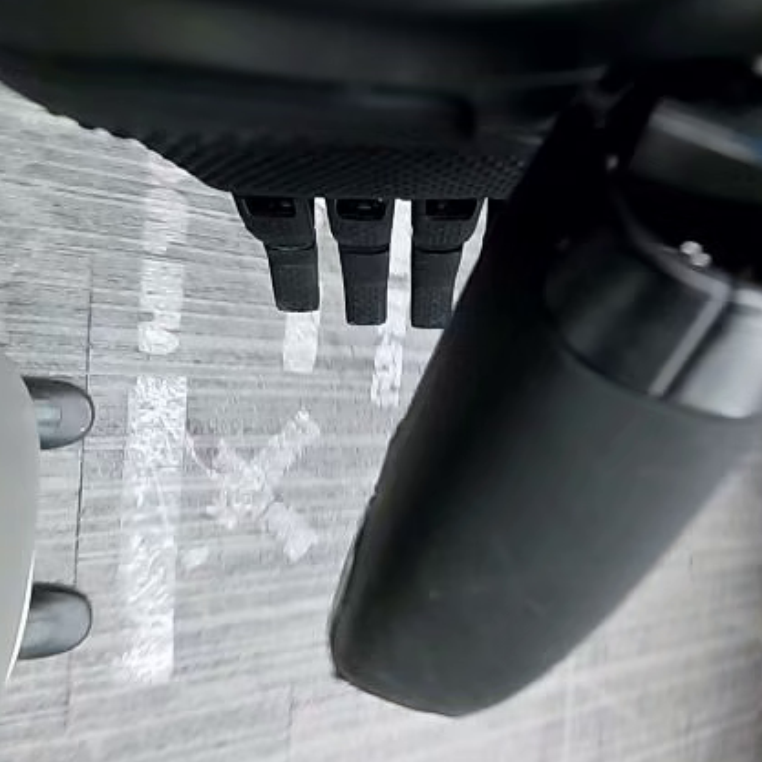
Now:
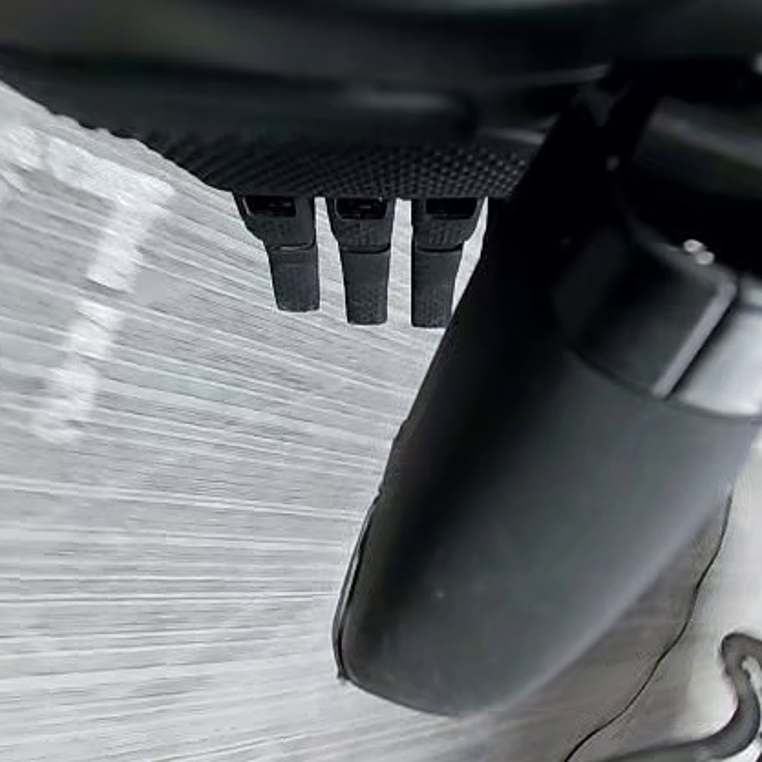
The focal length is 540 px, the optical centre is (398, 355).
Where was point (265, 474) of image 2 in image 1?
hidden
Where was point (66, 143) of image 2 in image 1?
hidden
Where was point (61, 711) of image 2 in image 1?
hidden
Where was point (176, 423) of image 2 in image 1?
hidden
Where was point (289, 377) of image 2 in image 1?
hidden
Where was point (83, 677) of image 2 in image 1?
hidden
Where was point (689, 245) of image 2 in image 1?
on the gripper
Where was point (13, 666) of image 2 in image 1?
hidden
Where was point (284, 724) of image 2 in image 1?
hidden
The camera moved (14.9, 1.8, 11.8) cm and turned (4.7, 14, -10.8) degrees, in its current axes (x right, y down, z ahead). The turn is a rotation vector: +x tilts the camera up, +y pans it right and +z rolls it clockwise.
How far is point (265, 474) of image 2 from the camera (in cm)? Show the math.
In image 1: hidden, so can't triangulate
Estimated depth ≈ 71.1 cm
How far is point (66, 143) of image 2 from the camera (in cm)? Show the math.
In image 1: hidden, so can't triangulate
Estimated depth ≈ 54.4 cm
